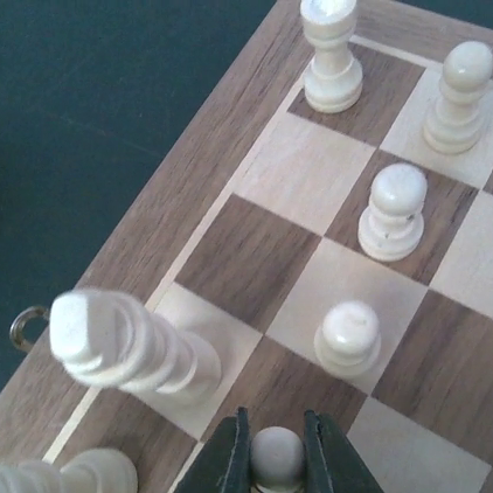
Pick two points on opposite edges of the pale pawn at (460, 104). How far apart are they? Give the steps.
Physical span: about 2.8 cm
Opposite edges: (444, 153), (481, 42)
Apparent span = sqrt((481 - 444)^2 + (153 - 42)^2) = 117 px
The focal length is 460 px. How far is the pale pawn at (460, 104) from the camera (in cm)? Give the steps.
Depth = focal length * physical span / apparent span = 460 * 2.8 / 117 = 11.0 cm
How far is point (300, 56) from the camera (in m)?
0.14
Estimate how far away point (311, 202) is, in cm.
12.6
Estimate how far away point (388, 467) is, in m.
0.10
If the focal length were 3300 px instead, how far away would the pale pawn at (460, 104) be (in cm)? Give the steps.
Depth = focal length * physical span / apparent span = 3300 * 2.8 / 117 = 79.0 cm
